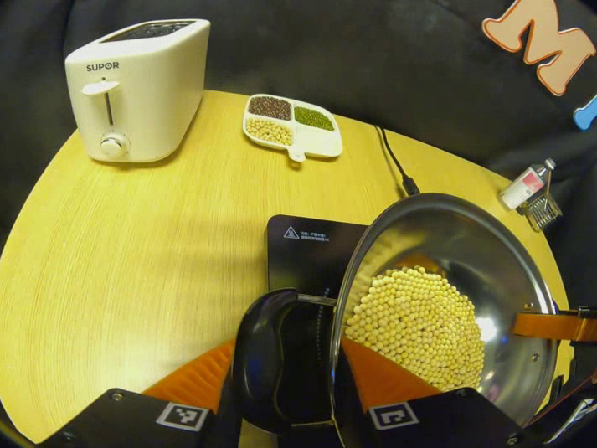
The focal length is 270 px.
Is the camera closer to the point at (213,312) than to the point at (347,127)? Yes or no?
Yes.
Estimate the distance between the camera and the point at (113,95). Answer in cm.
15.6cm.
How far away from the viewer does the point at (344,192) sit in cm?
34.3cm.
